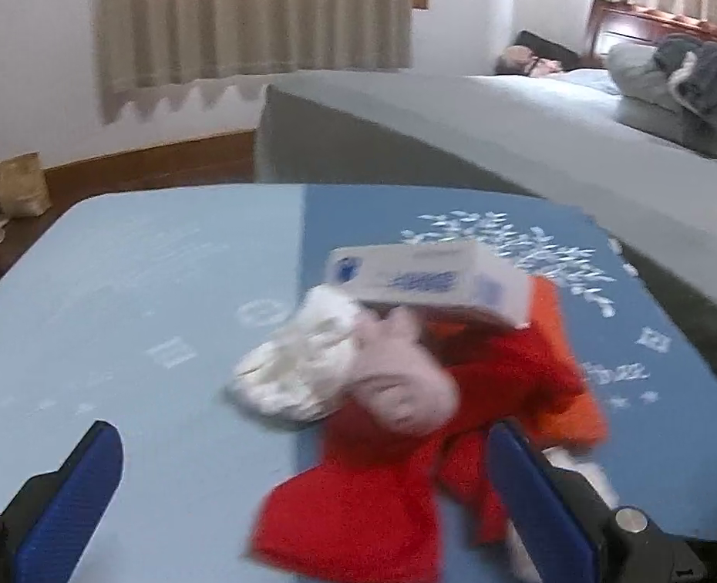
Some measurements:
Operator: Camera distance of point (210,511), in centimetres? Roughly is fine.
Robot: 19 centimeters
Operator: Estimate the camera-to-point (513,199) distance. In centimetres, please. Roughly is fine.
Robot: 52 centimeters
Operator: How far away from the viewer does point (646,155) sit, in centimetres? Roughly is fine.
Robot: 104 centimeters
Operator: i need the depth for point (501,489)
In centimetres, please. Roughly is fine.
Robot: 11 centimeters
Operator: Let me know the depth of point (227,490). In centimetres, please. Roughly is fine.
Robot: 20 centimeters
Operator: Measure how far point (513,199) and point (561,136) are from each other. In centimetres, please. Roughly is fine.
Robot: 70 centimeters
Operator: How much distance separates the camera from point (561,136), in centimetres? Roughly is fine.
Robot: 107 centimeters
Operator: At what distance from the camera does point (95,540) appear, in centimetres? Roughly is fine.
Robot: 16 centimeters
